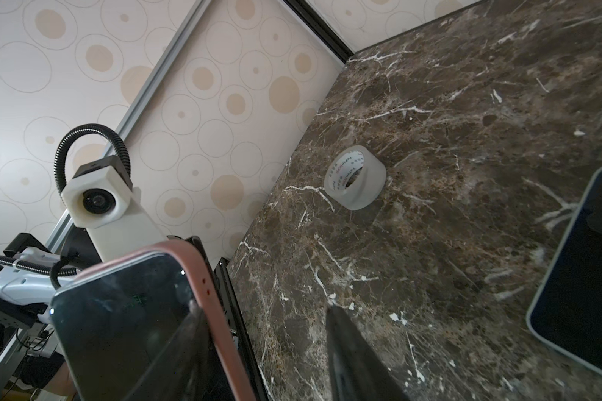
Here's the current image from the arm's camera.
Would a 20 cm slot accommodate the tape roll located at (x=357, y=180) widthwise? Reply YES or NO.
YES

